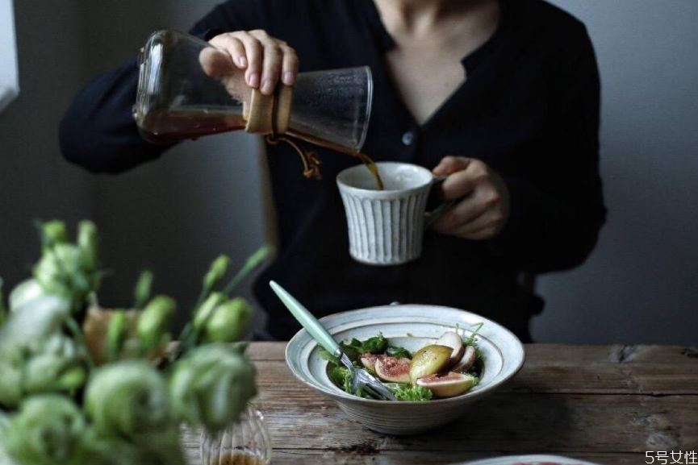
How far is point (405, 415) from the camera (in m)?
0.79
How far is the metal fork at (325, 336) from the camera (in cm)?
77.8
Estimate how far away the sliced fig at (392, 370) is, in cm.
77.6
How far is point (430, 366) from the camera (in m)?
0.76
